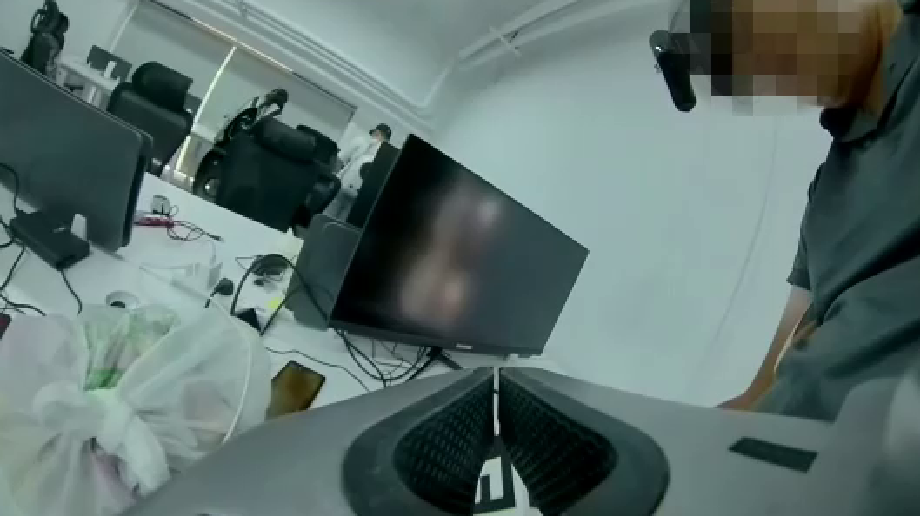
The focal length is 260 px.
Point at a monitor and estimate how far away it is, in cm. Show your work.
Pixel: (454, 268)
Endpoints: (427, 345), (499, 191)
Apparent size = √((499 − 427)² + (345 − 191)²) = 170 px
Real size ≈ 36.1 cm
Distance = focal length × real size ÷ apparent size = 260 × 36.1 ÷ 170 = 55.2 cm
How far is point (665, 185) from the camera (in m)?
1.016
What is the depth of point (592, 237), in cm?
120.8
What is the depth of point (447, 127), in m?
3.030
